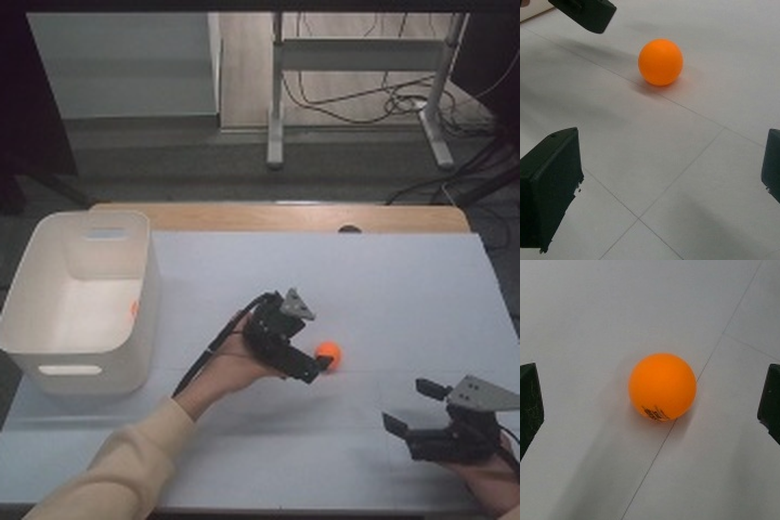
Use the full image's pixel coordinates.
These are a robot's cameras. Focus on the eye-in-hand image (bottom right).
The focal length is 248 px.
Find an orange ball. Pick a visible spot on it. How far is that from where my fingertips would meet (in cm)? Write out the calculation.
Where the fingertips would meet: at (646, 386), depth ≈ 10.8 cm
Orange ball: at (663, 386), depth ≈ 13.1 cm
Forward = object depth - fingertip depth = 13.1 - 10.8 = 2.3 cm
Right of the fingertips ≈ 1.0 cm
Down from the fingertips ≈ -0.1 cm
Straight-line distance = √(forward² + right² + down²) = √(2.3² + 1.0² + (-0.1)²) = 2.5 cm
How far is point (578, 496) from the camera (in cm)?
13.9
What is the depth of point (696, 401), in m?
0.17
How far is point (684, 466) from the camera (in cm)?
15.0
